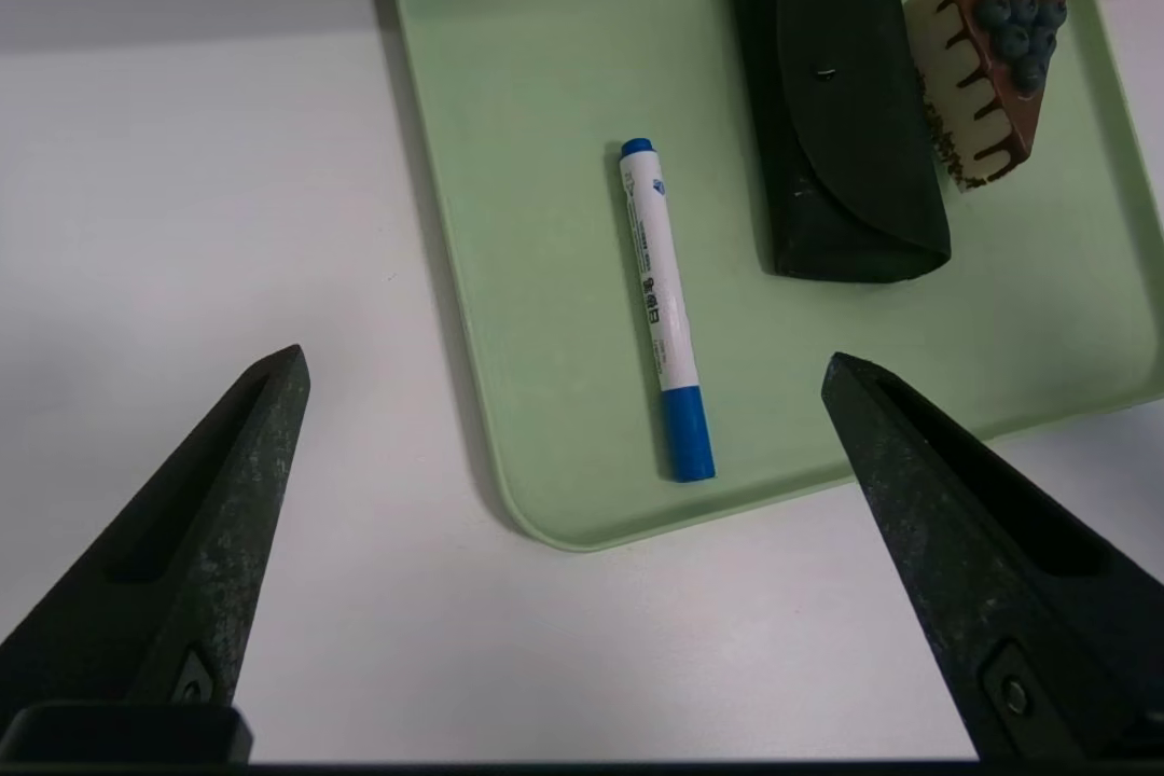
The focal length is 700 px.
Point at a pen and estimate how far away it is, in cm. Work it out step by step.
Location: (666, 307)
Opposite edges: (637, 138), (694, 480)
Apparent size = sqrt((694 - 637)^2 + (480 - 138)^2) = 347 px
Actual size: about 14.3 cm
Distance from the camera = focal length * actual size / apparent size = 700 * 14.3 / 347 = 28.8 cm
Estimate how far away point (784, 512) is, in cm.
30.2
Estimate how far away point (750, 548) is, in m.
0.296
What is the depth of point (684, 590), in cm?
28.6
